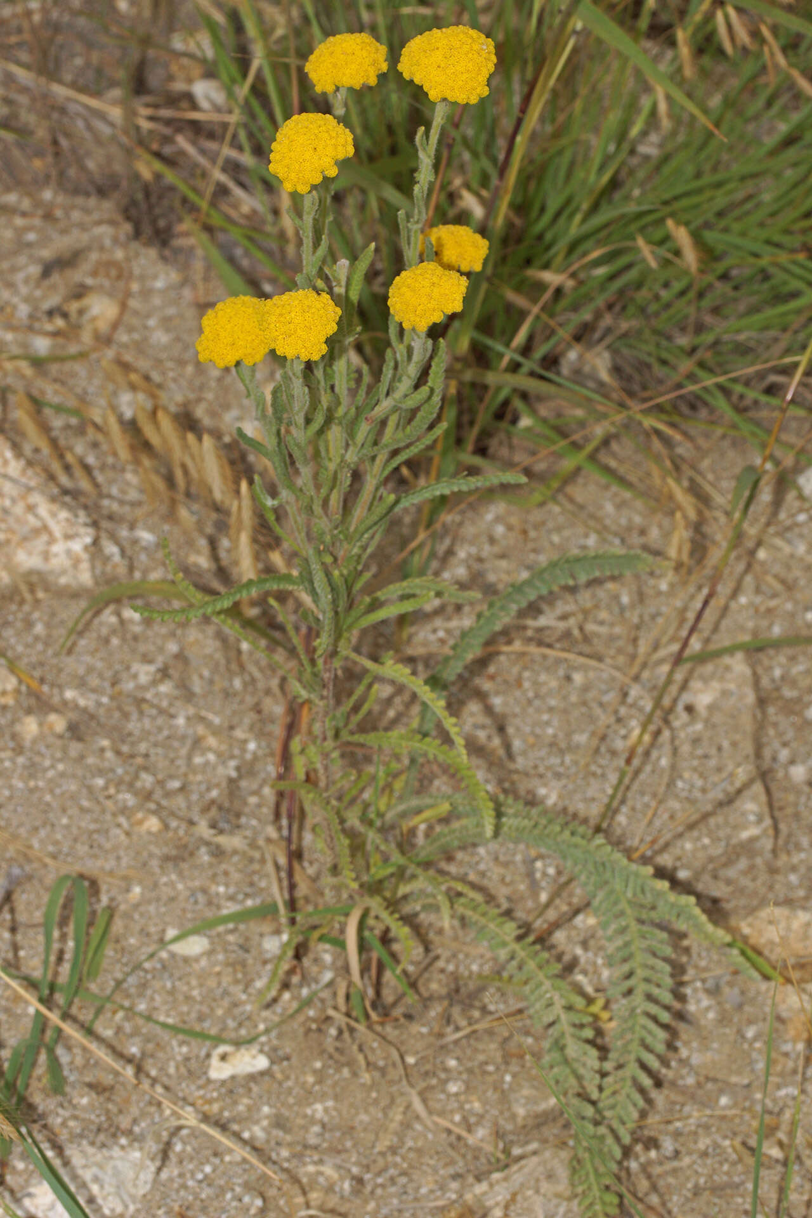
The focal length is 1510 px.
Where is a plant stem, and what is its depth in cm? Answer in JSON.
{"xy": [424, 182], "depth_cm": 40.9}
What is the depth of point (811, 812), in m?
0.62
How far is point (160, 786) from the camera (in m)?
0.61
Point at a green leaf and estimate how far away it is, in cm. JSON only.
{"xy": [222, 599], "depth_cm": 44.9}
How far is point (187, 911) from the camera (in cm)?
58.5
